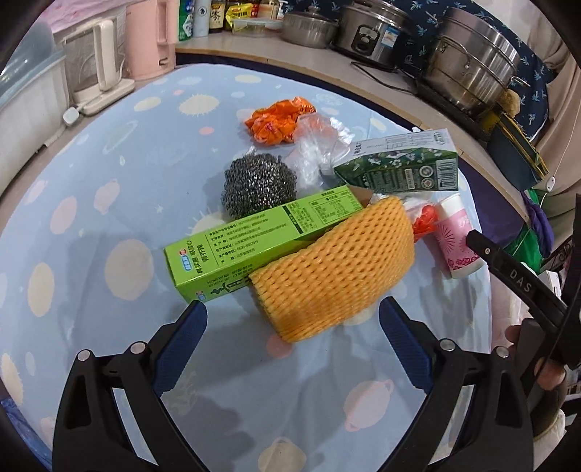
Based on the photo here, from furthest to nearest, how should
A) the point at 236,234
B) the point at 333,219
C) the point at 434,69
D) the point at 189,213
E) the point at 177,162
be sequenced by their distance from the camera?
the point at 434,69
the point at 177,162
the point at 189,213
the point at 333,219
the point at 236,234

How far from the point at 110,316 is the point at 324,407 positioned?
17.1cm

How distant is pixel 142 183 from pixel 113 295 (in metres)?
0.112

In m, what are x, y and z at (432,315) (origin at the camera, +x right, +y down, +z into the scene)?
(0.140, 0.079, 0.178)

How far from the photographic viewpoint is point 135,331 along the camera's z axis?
0.120 metres

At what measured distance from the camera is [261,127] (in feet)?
0.724

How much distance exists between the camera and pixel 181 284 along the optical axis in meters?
0.111

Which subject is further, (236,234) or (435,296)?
(435,296)

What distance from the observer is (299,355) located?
5.55 inches

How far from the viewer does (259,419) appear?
111 mm

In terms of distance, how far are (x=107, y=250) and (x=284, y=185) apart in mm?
160

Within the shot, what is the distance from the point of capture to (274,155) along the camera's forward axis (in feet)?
0.771

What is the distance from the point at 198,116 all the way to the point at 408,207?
27.6 centimetres

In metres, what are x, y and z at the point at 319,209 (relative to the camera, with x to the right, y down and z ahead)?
(0.020, -0.018, 0.159)

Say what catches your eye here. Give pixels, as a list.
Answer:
- blue spotted tablecloth [91, 174]
- orange foam fruit net [334, 269]

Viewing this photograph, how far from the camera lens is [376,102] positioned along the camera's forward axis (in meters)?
0.369

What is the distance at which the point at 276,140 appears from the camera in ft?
0.758

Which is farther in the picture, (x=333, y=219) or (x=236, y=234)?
(x=333, y=219)
